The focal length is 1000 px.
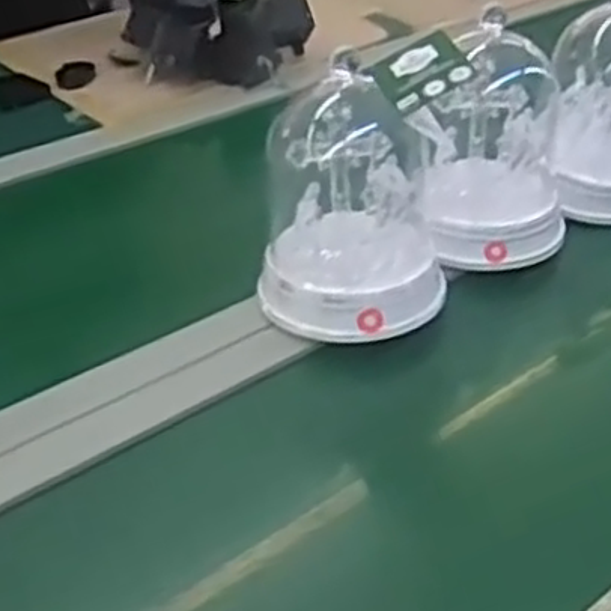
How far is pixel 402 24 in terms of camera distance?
4.423ft

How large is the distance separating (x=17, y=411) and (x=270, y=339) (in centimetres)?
19.6

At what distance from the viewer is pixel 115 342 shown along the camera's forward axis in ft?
4.58

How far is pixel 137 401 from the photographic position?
0.77 meters

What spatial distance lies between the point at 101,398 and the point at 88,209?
60.1 centimetres

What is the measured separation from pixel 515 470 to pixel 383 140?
0.43 meters

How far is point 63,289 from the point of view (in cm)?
135.5

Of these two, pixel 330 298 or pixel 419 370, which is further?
pixel 419 370

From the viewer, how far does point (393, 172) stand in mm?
796

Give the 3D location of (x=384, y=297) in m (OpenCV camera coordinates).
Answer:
(0.062, -0.006, 0.769)

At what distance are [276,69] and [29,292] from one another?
0.45m

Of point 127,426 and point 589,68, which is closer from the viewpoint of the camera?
point 127,426

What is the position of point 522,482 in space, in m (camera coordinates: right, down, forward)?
(0.233, 0.190, 1.045)

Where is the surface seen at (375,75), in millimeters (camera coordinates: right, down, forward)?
(53, -170, 741)

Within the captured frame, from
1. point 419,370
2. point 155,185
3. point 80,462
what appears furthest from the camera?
point 155,185

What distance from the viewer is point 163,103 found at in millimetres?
1132

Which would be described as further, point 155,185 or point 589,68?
point 155,185

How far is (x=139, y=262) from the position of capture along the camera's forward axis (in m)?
1.37

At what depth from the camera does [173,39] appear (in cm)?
114.7

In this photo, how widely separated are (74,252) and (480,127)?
0.64m

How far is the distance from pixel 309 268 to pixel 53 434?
23.0 centimetres

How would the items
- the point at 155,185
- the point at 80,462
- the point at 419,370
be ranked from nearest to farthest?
the point at 80,462 → the point at 419,370 → the point at 155,185

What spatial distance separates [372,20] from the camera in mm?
1375
